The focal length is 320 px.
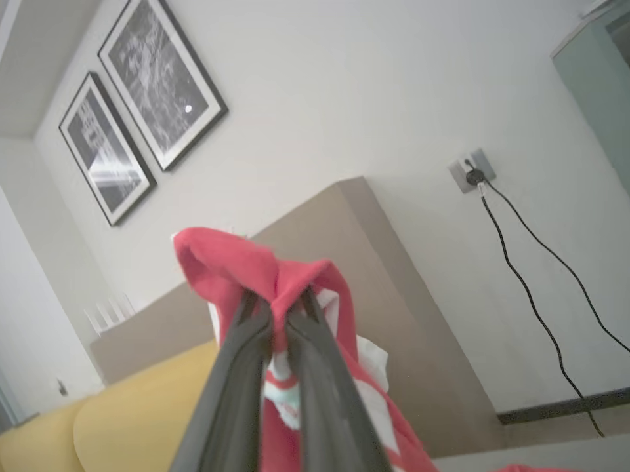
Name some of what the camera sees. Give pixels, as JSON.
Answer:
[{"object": "garment", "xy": [224, 262]}]

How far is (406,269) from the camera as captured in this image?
3.010 ft

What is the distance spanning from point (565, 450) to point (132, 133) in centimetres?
163.3

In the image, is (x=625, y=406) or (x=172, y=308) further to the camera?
(x=172, y=308)

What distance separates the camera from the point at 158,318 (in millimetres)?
1198

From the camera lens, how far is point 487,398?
38.09 inches

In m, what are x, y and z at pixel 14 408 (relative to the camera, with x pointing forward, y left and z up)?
(2.187, 2.422, -1.404)

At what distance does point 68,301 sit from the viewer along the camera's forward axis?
4.776ft

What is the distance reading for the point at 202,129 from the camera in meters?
1.159

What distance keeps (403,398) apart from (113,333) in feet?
4.163

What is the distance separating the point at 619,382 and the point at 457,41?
3.139ft

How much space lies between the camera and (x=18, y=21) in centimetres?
112.6

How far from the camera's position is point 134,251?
1.521 metres

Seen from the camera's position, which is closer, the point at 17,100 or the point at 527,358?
the point at 527,358

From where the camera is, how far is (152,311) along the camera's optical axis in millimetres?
1200

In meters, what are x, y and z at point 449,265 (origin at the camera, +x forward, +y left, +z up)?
(0.966, -0.384, -0.087)

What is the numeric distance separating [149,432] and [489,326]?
101.2 cm
